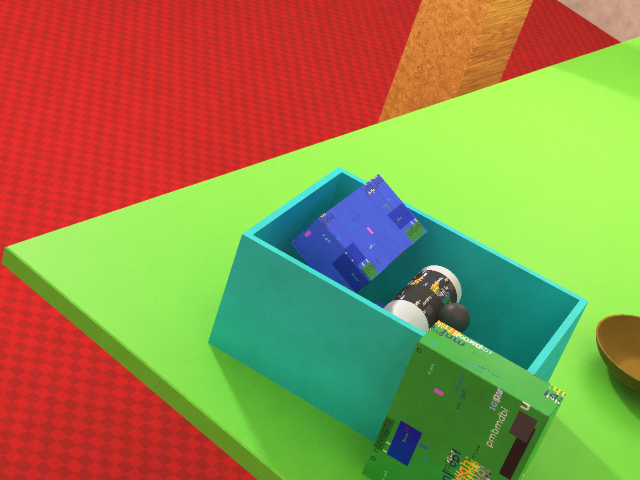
The box near (359, 235) is less than 2.8 metres from camera, true?
Answer: yes
Depth to the ball near (455, 316), please. Answer in m.
Answer: about 1.60 metres
Which is farther from the spot the photo was taken from, the surface at (494, 318) or the surface at (113, 61)?
Answer: the surface at (113, 61)
Say how far the ball near (455, 316) is from the surface at (29, 410). Answer in m.
Answer: about 1.30 metres
At what distance from the camera does the surface at (486, 341) appear? Answer in m.
Answer: about 1.75 metres
How much is the distance from the box near (359, 235) to the surface at (403, 397)? Answer in m.
Answer: about 0.24 metres
